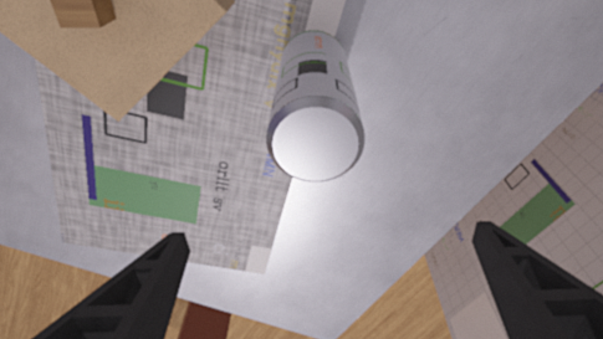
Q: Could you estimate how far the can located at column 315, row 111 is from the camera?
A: I'd say 186 millimetres.
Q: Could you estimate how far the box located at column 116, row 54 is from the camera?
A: I'd say 272 millimetres.
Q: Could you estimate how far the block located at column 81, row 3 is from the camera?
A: I'd say 231 millimetres.
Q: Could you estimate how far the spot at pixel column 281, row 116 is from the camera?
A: I'd say 189 millimetres.
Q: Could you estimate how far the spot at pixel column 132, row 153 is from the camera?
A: I'd say 362 millimetres.
